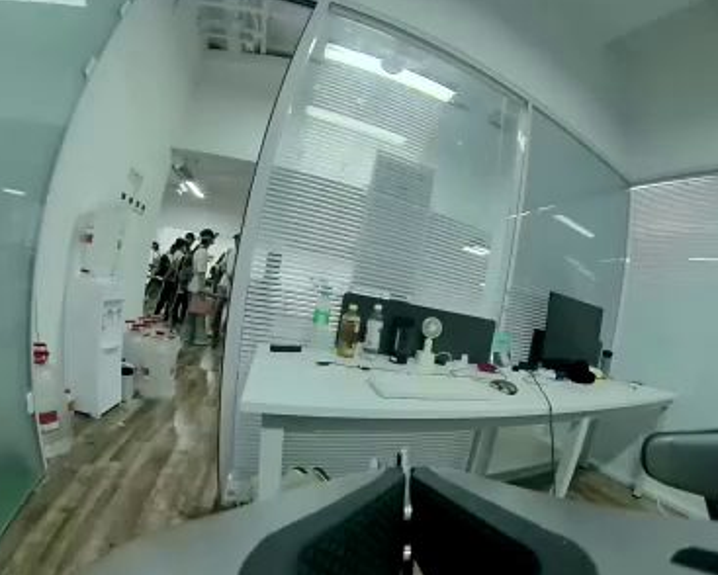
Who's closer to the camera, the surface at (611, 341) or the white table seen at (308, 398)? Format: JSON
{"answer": "white table seen at (308, 398)"}
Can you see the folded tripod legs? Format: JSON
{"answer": false}
